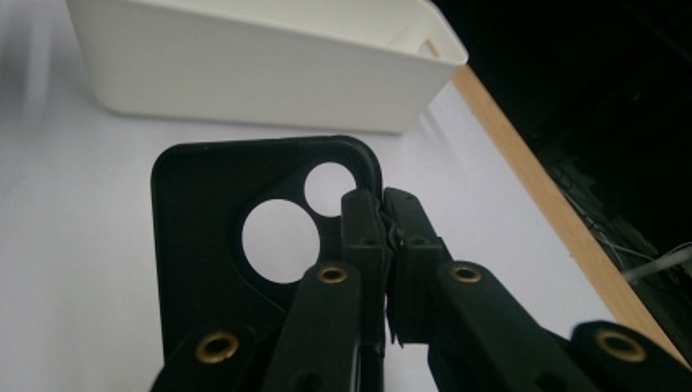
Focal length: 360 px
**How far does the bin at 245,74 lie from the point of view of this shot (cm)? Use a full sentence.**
Along the camera's viewing axis, the bin at 245,74 is 24.3 cm out.

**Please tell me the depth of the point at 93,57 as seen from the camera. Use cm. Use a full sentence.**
The estimated depth of the point at 93,57 from the camera is 21.3 cm.

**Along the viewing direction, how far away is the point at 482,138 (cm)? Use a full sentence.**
The point at 482,138 has a depth from the camera of 42.2 cm.

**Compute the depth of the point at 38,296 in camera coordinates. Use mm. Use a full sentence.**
The z-distance from the camera to the point at 38,296 is 177 mm.

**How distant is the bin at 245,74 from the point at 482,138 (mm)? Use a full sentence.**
The direct distance between the point at 482,138 and the bin at 245,74 works out to 293 mm.

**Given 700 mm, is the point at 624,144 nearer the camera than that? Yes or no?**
No

